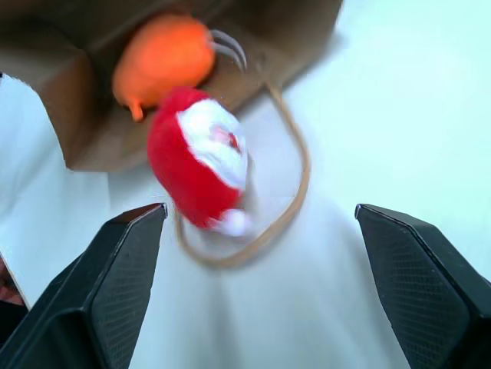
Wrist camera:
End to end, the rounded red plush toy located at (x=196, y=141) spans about 7 cm.
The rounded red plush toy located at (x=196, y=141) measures 5 cm across.
